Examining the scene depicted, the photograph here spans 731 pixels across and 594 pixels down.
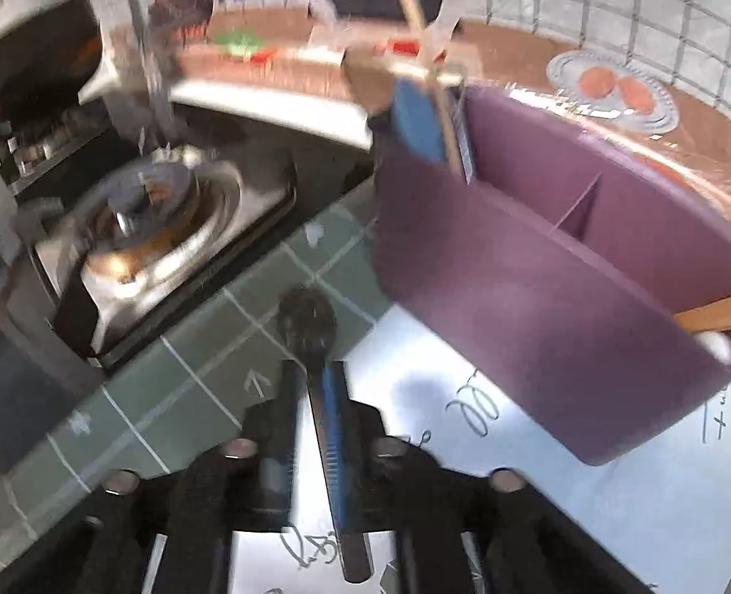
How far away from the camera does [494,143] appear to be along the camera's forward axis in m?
0.191

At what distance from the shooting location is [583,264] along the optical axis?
11.4 cm

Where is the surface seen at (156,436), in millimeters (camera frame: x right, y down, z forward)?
(-109, 77, 175)

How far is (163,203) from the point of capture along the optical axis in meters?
0.254

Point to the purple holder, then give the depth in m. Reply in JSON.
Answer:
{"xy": [563, 285], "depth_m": 0.125}

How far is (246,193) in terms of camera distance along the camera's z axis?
0.289 m

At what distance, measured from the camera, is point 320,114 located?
38.8 centimetres

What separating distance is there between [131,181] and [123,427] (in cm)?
21.4

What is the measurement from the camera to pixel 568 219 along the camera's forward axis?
159 mm

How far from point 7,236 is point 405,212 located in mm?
451

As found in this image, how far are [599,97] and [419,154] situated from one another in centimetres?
21.9

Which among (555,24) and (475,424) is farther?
(555,24)

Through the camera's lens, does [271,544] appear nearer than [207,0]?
Yes

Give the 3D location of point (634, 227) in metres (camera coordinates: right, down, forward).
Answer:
(0.133, -0.030, 0.153)

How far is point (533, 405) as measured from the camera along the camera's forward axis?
0.178 metres

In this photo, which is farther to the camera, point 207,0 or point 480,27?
point 207,0

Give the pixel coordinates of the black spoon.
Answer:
(308,323)

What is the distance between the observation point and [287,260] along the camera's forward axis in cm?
24.0
